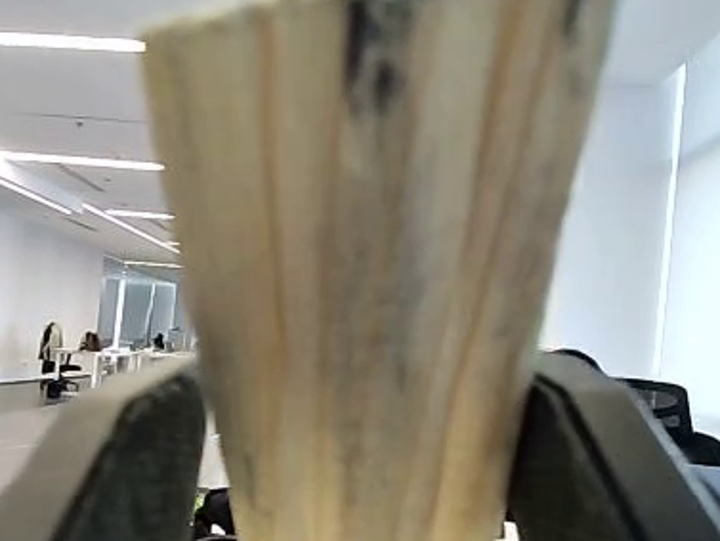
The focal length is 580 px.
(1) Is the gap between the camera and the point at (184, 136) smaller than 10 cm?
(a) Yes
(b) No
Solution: (a)
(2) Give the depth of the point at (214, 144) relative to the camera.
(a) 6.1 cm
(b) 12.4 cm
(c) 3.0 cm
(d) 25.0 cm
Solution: (a)
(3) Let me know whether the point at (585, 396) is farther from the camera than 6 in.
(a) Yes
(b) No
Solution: (b)
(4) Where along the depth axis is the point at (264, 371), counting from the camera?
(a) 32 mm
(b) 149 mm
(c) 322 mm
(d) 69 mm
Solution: (d)
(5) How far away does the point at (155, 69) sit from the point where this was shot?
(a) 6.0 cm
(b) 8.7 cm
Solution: (a)
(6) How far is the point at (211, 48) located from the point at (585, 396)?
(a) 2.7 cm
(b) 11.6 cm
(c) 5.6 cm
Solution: (c)
